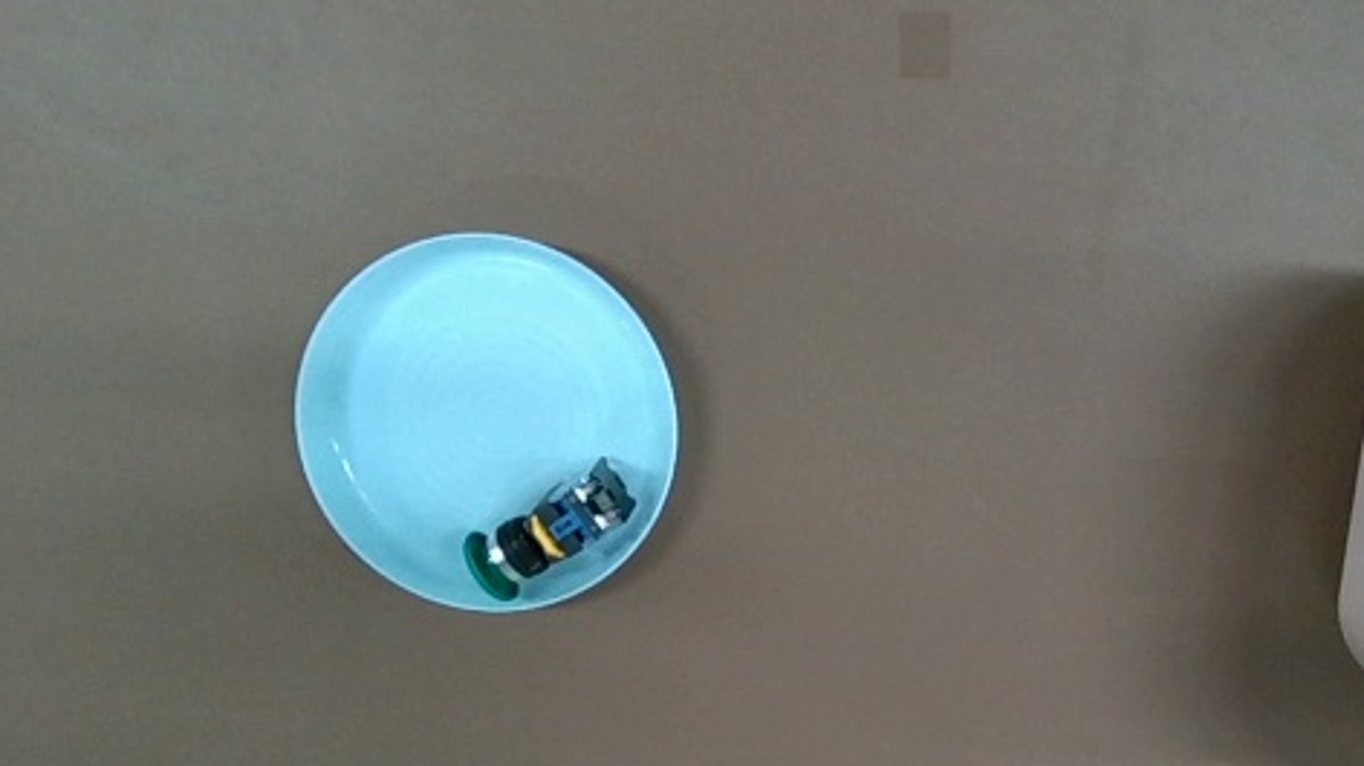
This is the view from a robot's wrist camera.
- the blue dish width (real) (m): 0.186
